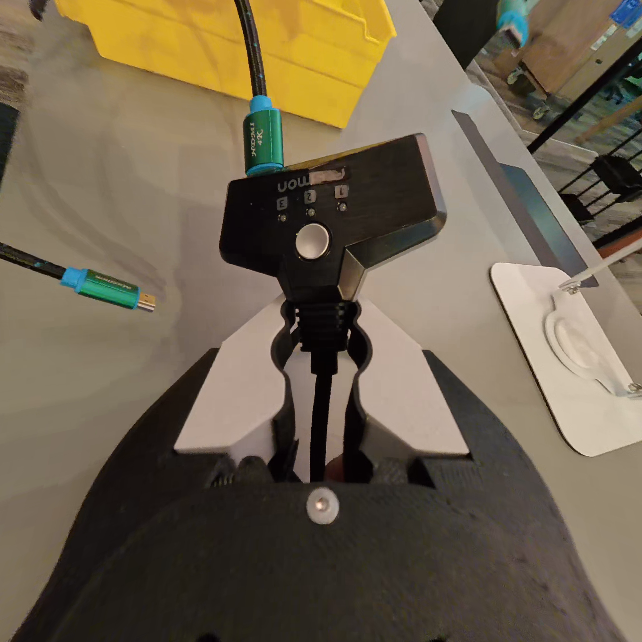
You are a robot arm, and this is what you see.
**Tell me which of the spot at pixel [478, 136] and the spot at pixel [13, 86] is more distant from the lens.**
spot at pixel [13, 86]

**Is the grey table at [104, 364] nearer the camera than the yellow bin at [225, 45], or is it the reverse?**
grey table

**What's the length of the vector from the yellow bin at [225, 45] to the black switch at [330, 215] (centimeters)? Leave out the unit.**
29.0

